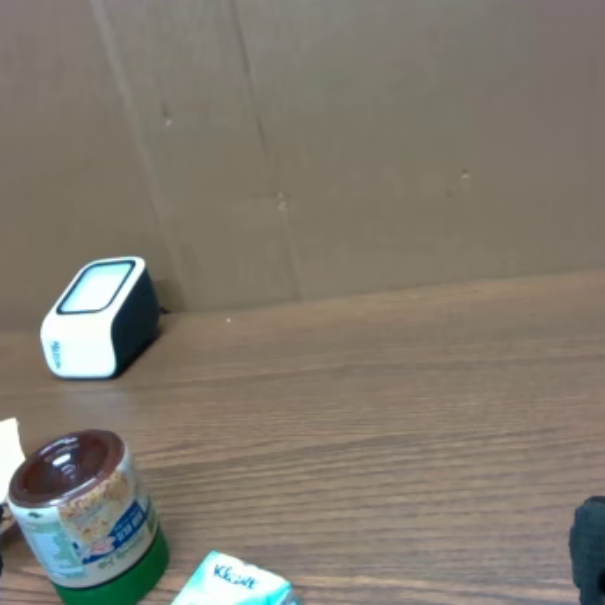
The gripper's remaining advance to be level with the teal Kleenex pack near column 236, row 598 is 123 mm.
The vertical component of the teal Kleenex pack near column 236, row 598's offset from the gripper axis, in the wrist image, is 171 mm down.
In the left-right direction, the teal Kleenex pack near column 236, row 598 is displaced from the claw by 31 mm left.
